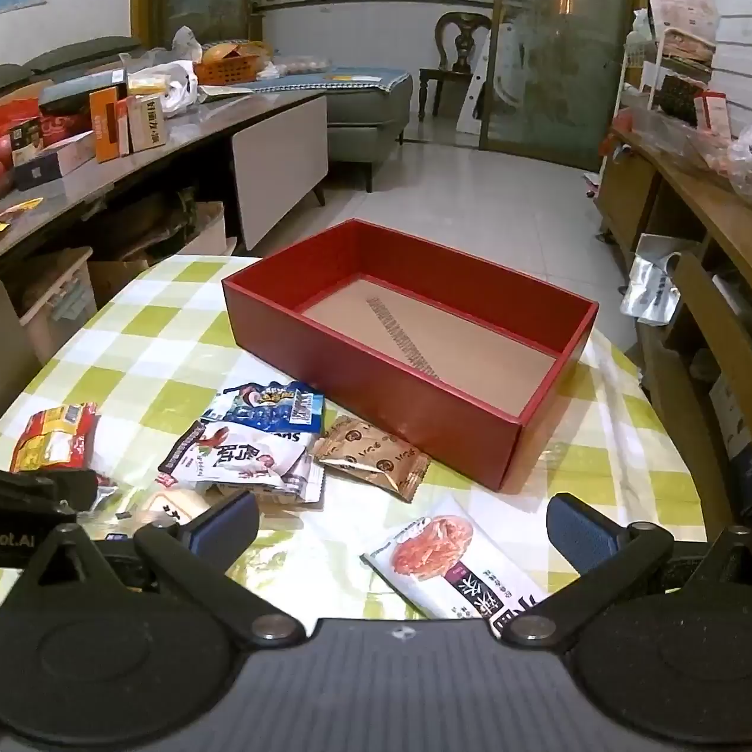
Please state which is smaller in reality, the red box @ (x=397, y=325) or the gold packet @ (x=354, y=448).
the gold packet

Seen from the wrist camera, is moving the red box @ (x=397, y=325) toward the blue snack packet @ (x=274, y=407) a move to the right or to the left?
left

From what you can see on screen, is the red box @ (x=397, y=325) up or down from the gold packet @ (x=354, y=448)?
up

Hey, how would you shift the blue snack packet @ (x=274, y=407) so it ends up where the gold packet @ (x=354, y=448) is? Use the camera's left/right, up/down and forward/back. (Unit: cm)
6 cm to the right; 3 cm down; 2 cm back

